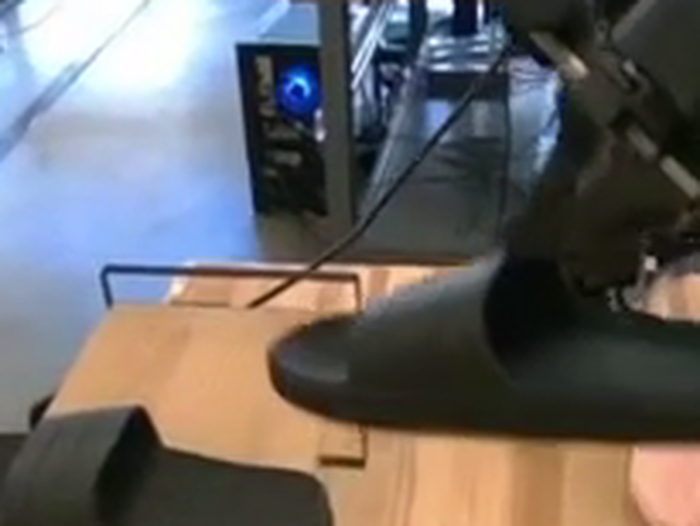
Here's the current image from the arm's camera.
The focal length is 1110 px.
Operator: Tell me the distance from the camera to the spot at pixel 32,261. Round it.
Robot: Around 3.0 metres.
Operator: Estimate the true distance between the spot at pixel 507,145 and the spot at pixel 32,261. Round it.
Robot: It comes to 1.4 metres.
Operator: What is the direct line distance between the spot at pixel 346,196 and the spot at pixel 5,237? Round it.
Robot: Approximately 1.1 metres.
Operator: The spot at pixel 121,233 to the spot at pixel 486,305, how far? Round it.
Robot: Approximately 2.7 metres.
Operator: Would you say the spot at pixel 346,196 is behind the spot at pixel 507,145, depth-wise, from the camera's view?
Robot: no
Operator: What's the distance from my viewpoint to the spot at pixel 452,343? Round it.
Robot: Around 0.5 metres.
